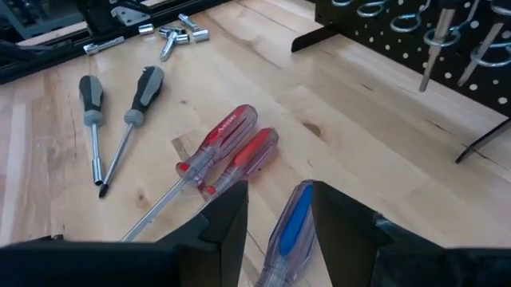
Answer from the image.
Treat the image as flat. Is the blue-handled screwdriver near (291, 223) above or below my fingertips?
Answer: In the image, the blue-handled screwdriver near (291, 223) is below the fingertips.
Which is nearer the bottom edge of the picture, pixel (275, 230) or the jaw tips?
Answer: Pixel (275, 230) is nearer the bottom of the picture than the jaw tips.
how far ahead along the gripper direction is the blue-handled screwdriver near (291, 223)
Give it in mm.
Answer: Roughly 57 millimetres ahead of the tips.
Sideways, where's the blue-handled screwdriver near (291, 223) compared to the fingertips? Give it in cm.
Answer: Roughly 1.5 centimetres right.
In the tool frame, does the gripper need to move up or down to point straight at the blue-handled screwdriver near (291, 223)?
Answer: You'd move down.
